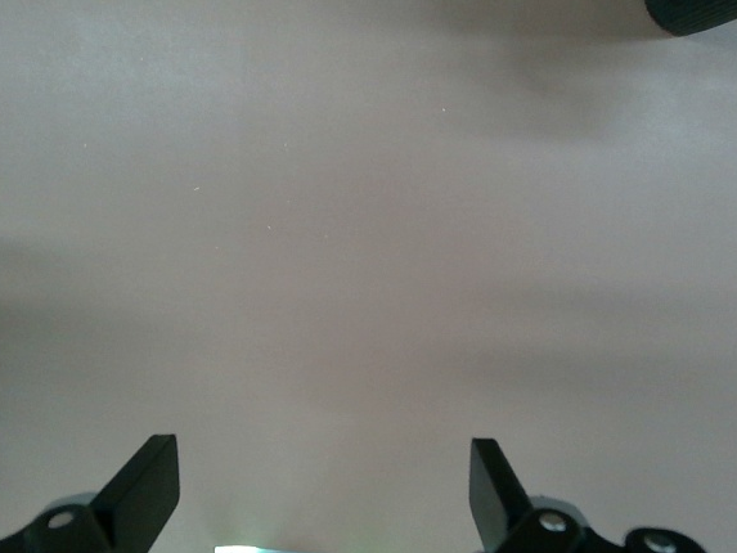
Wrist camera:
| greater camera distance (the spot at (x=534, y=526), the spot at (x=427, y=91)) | the spot at (x=427, y=91) |
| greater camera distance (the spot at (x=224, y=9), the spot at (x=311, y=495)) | the spot at (x=311, y=495) |
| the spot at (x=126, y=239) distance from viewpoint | 22.4 in |
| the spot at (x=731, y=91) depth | 20.4 in |
